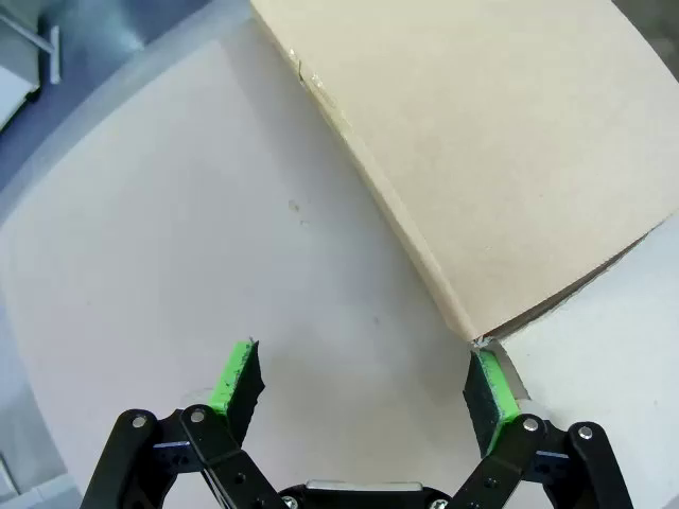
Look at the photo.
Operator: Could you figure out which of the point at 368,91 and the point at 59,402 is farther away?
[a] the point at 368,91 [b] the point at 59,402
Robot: b
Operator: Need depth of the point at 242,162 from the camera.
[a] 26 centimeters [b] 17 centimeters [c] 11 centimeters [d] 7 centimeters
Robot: a
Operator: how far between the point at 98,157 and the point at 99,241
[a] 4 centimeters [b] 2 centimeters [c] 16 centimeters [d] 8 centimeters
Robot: d
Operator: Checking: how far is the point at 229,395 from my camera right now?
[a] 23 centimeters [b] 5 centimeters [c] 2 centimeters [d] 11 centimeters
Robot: d
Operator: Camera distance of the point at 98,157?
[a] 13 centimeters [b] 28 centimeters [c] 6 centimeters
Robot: b
